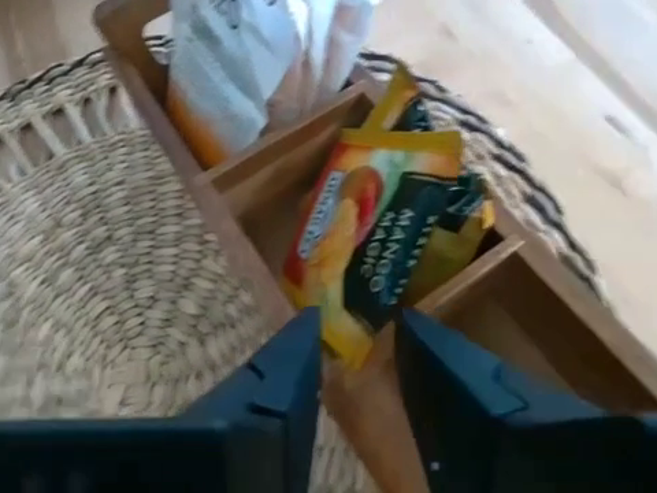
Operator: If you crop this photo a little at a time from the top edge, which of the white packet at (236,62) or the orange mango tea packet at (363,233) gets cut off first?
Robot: the white packet
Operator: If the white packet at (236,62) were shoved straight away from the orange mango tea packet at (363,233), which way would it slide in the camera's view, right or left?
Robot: left
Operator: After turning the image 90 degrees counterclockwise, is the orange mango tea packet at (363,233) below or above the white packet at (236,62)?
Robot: above
